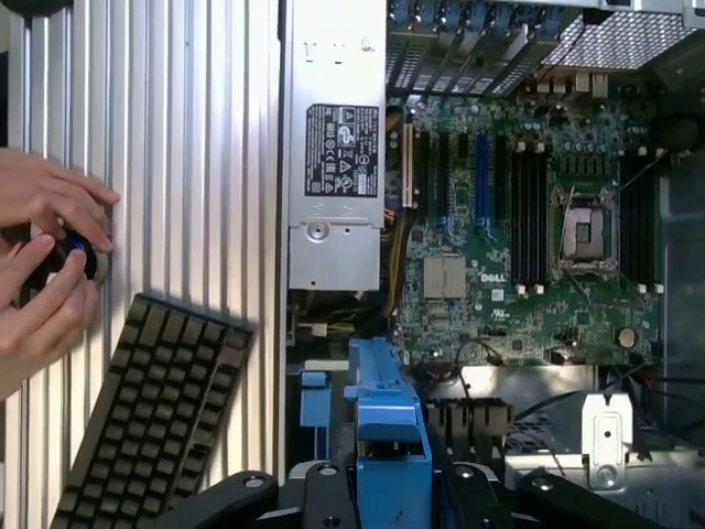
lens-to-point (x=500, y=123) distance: 0.466 meters
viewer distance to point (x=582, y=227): 0.472 meters
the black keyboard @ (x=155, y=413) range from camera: 0.421 meters
